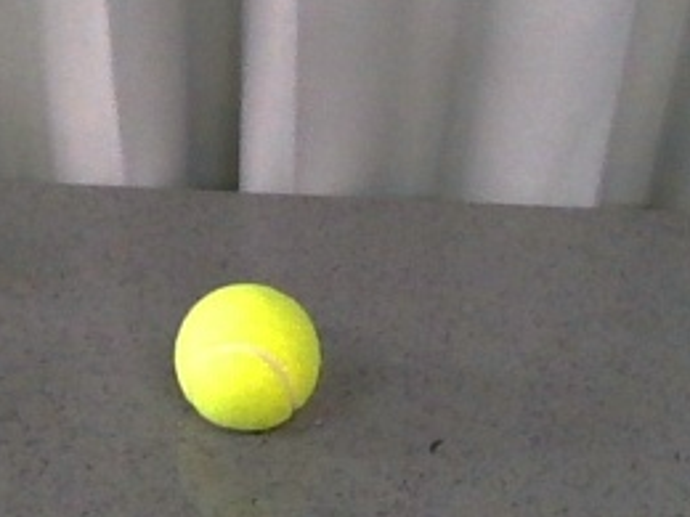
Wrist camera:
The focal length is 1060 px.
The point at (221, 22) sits 66 cm from the camera.
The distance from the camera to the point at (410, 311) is 59 cm.
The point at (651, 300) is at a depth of 62 cm.
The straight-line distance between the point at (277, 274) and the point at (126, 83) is 15 cm.
